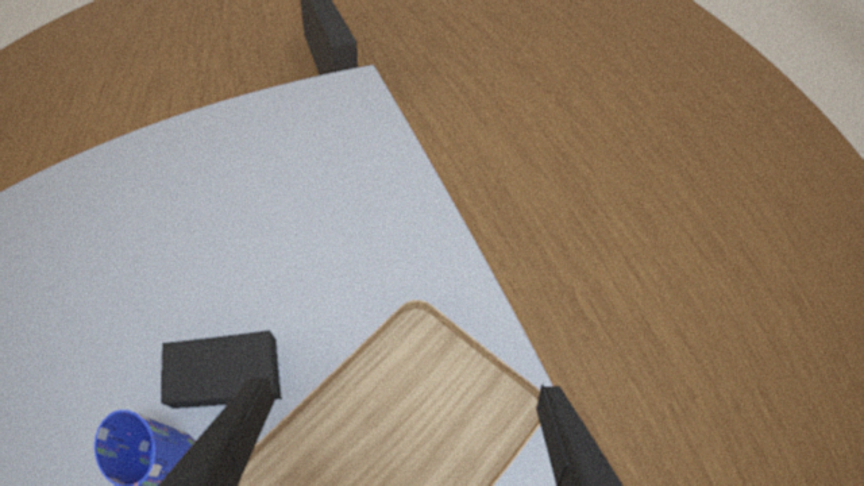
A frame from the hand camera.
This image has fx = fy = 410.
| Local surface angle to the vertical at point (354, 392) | 90 degrees |
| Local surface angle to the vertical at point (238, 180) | 90 degrees |
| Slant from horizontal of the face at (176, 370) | 0 degrees |
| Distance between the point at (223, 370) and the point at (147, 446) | 137 millimeters |
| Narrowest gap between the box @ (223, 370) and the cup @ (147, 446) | 24 millimeters |
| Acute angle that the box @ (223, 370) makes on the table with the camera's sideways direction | 13 degrees |
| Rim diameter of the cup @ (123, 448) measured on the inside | 69 millimeters |
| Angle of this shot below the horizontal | 56 degrees |
